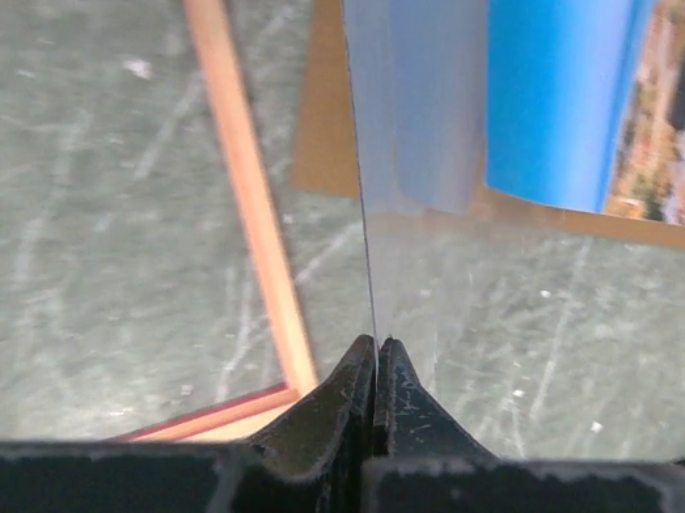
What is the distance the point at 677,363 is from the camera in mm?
549

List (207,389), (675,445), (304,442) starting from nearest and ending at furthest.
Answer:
(304,442) → (207,389) → (675,445)

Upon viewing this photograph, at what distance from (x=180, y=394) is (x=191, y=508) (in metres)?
0.415

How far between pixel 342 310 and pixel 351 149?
12.4 cm

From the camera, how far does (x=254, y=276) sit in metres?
0.423

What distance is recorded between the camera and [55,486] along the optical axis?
0.113ft

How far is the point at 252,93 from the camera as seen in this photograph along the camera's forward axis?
402 millimetres

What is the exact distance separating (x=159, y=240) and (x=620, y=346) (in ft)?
1.398

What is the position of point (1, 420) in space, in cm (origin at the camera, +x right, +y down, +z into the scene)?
(-22.6, 11.0, 39.7)

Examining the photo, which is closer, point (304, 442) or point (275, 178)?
point (304, 442)

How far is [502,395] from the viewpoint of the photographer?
498 millimetres

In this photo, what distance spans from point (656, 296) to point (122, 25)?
0.506 m

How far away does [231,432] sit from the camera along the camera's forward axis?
0.435 meters

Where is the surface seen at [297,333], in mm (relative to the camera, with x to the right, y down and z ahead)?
(-33, 59, 436)

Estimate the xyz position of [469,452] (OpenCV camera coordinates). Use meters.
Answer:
(0.018, 0.027, 0.077)

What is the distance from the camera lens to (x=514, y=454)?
0.513 metres

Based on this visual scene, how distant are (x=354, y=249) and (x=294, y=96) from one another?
12.0 cm

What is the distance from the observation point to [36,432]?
0.404 metres

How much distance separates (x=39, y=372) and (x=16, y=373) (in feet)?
0.045

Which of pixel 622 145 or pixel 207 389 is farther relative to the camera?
pixel 622 145

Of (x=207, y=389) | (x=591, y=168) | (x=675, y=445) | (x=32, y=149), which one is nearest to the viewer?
(x=32, y=149)

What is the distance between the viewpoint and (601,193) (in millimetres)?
482

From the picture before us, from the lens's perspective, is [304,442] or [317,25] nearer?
[304,442]
